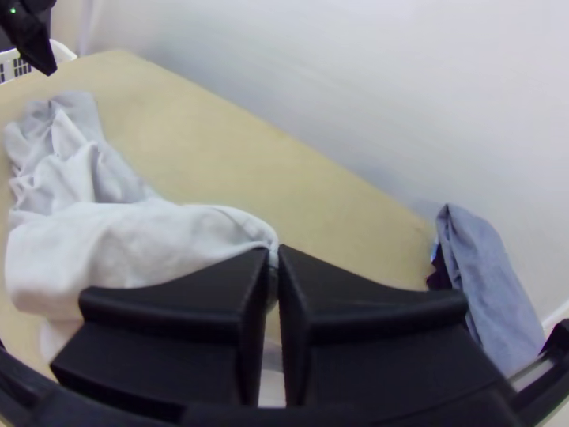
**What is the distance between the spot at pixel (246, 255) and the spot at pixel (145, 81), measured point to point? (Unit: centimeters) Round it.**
57 centimeters

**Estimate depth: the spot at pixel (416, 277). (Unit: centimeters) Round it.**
33 centimeters

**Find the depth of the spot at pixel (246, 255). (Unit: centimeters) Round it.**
9 centimeters

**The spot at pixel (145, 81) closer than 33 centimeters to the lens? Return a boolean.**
false

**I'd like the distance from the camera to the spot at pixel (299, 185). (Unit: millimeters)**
391 millimeters

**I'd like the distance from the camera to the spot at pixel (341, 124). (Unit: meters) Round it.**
0.51 meters

